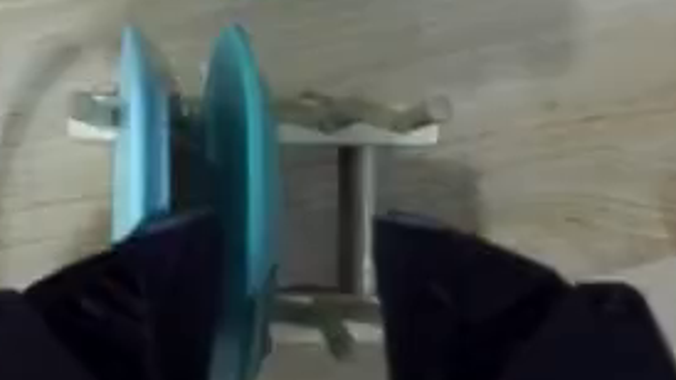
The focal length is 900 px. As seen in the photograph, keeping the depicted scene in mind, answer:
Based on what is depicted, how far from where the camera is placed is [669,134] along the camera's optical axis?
339 millimetres

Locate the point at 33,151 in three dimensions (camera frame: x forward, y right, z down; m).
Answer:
(0.311, -0.107, -0.013)

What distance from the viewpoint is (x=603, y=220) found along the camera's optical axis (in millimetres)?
336

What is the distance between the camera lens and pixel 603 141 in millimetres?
336

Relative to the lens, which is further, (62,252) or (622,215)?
(622,215)

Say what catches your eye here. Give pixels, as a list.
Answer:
- blue plate (235, 186)

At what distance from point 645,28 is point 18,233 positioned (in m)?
0.238

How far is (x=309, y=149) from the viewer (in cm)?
32.2

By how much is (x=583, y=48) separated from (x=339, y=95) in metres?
0.092

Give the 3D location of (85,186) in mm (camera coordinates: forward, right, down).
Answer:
(314, -89, -1)

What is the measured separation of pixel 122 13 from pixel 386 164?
4.26 inches

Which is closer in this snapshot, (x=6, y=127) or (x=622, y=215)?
(x=6, y=127)

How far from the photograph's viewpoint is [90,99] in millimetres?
304

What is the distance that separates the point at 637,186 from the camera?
0.338 meters

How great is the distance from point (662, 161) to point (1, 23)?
0.244 m

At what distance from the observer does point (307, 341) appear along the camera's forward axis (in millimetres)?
313

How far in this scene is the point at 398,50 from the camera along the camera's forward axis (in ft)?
1.071
